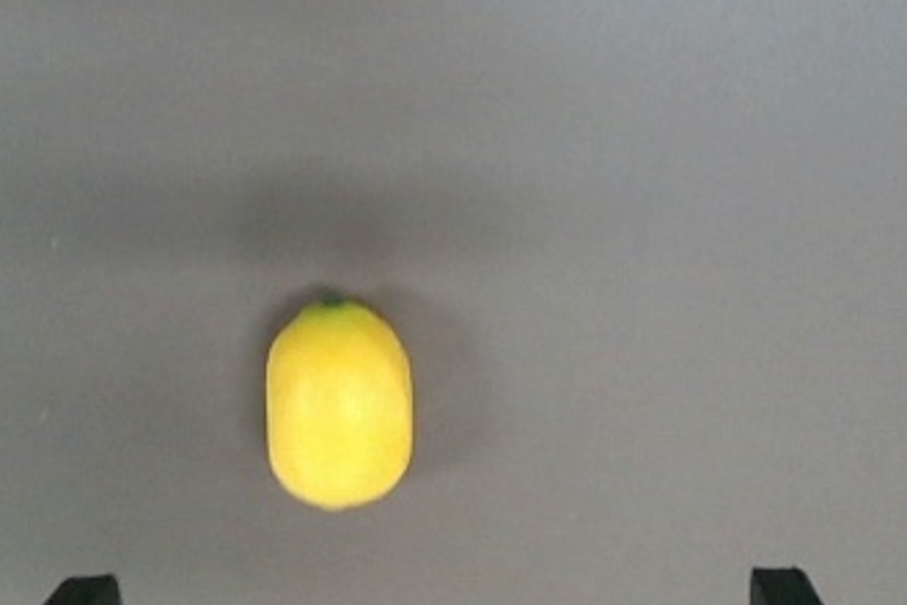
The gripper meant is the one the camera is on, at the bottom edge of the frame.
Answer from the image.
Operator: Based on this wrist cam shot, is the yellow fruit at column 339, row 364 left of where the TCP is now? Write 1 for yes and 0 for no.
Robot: 1
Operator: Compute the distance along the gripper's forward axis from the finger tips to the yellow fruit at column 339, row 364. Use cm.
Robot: Around 24.8 centimetres to go.
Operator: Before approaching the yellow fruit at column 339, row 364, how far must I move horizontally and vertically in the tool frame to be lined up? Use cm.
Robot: Go 5.2 centimetres left and 3.2 centimetres down.
